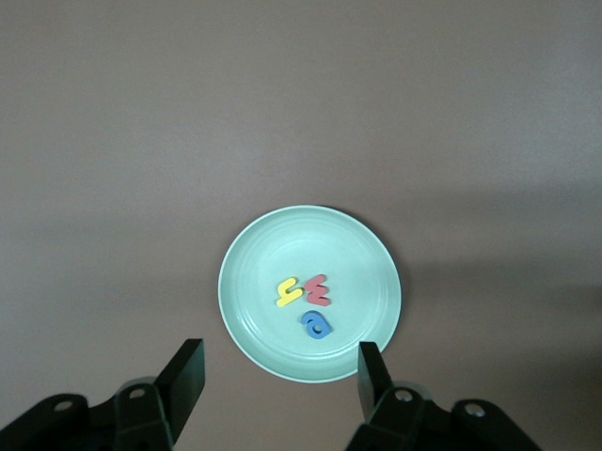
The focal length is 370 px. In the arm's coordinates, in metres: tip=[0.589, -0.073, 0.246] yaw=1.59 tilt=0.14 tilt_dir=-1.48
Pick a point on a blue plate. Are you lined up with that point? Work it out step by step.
Blue plate: pixel (304, 337)
Going straight down, the gripper lands at: (326, 262)
Gap right in the image ≈ -0.027 m
Gap up in the image ≈ -0.089 m
Image right, in the arm's axes = (cos(yaw), sin(yaw)) = (cos(1.59), sin(1.59)) = (-0.019, 1.000)
Image up, in the arm's axes = (-sin(yaw), cos(yaw)) = (-1.000, -0.019)
Move = gap right × image right + gap up × image up = -0.027 × (-0.019, 1.000) + (-0.089) × (-1.000, -0.019) = (0.090, -0.025) m
Goal = tip + move = (0.589, -0.073) + (0.090, -0.025) = (0.679, -0.098) m
Distance to move = √(0.090² + (-0.025)²) = 0.093 m
Lined up (within 0.02 m)? 0.093 ≥ 0.02, so no
